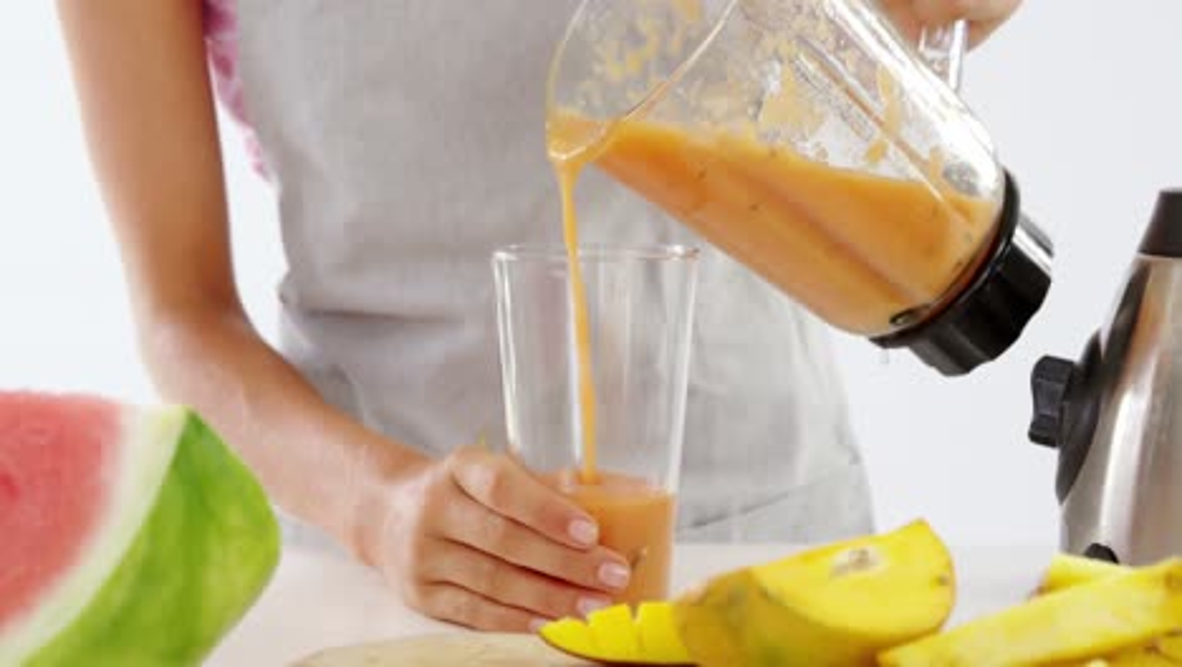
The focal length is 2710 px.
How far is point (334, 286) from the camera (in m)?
1.41
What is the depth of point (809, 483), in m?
1.44
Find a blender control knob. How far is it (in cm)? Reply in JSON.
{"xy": [1049, 397], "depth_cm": 115.8}
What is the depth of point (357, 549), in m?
1.22
